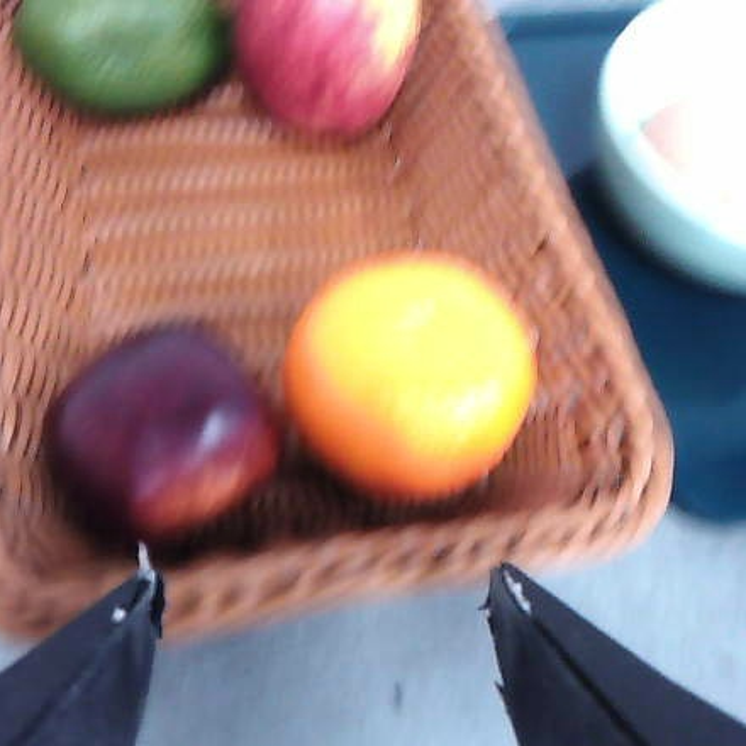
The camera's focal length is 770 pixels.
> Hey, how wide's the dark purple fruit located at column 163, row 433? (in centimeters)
About 5.7 centimeters
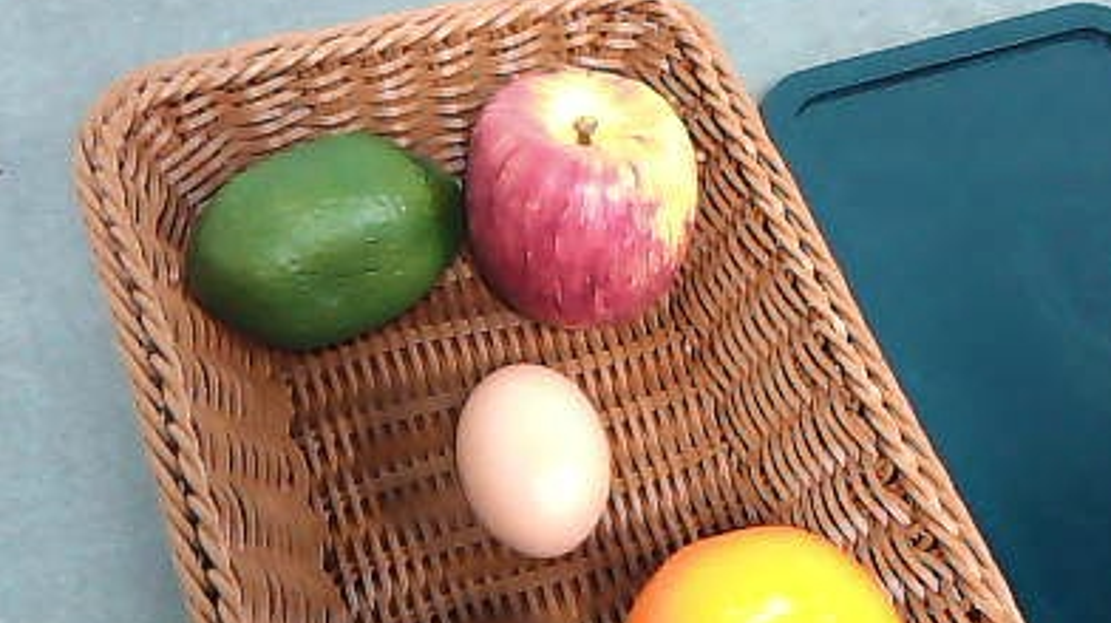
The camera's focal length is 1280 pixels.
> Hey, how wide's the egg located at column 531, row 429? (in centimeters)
About 4.3 centimeters
